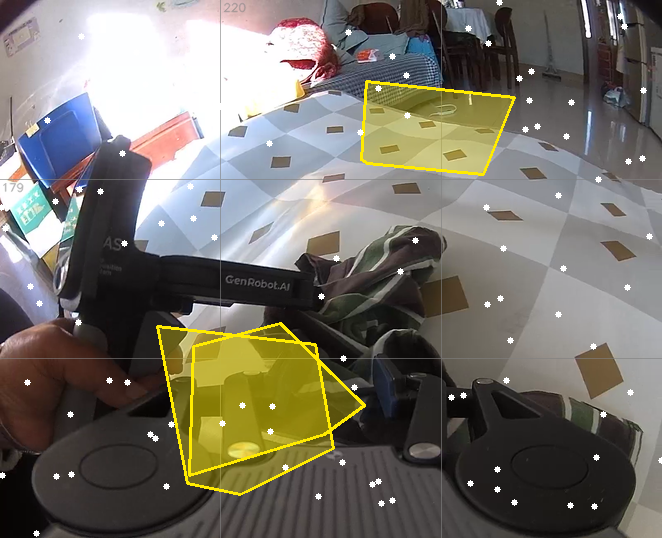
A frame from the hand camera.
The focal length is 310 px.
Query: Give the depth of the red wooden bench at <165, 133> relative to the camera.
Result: Somewhere near 726 mm.
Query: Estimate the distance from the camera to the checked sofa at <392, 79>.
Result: The depth is 1364 mm.
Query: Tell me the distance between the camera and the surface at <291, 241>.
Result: 422 mm, roughly.
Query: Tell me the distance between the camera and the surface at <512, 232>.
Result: Approximately 331 mm.
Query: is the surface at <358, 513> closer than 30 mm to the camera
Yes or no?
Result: no
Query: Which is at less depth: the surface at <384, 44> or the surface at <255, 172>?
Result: Closer: the surface at <255, 172>
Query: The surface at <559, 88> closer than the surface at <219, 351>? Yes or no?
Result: no
